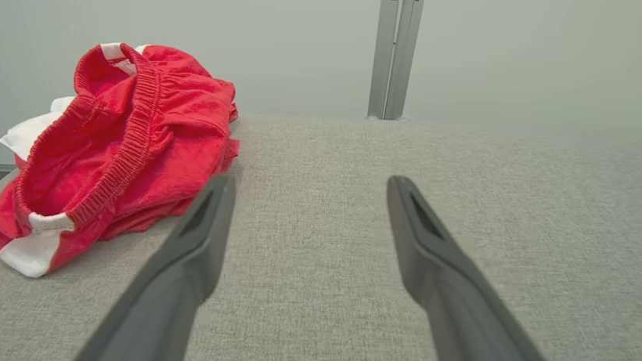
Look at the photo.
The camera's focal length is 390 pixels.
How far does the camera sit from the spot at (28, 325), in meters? about 0.212 meters
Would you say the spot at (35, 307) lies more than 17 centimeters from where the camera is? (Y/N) Y
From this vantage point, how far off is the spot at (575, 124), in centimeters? about 79.9 centimeters
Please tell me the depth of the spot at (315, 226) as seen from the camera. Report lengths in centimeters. about 28.9 centimeters
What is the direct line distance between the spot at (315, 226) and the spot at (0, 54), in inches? about 33.0 inches
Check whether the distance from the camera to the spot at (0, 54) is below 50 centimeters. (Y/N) N
